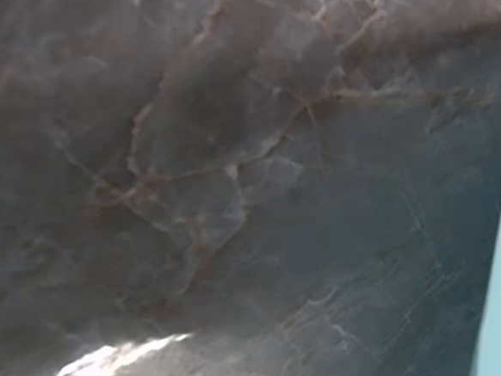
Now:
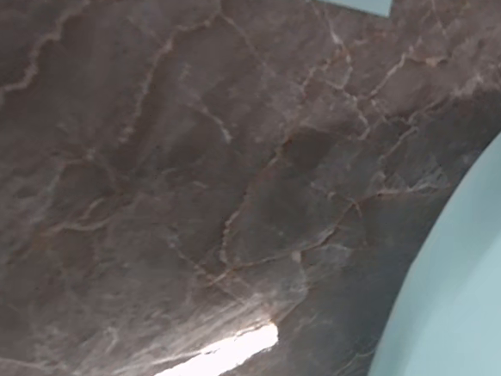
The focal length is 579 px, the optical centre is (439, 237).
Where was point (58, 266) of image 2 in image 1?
out of view
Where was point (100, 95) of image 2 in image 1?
out of view
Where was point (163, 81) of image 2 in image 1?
out of view
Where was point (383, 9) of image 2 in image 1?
out of view
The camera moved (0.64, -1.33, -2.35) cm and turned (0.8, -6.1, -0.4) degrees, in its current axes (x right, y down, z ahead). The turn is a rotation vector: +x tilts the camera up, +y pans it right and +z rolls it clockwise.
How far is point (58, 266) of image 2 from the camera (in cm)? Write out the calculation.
In image 1: out of view, so can't triangulate
Depth ≈ 10.7 cm
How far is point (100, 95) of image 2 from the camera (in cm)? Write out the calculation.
In image 1: out of view, so can't triangulate
Depth ≈ 10.0 cm
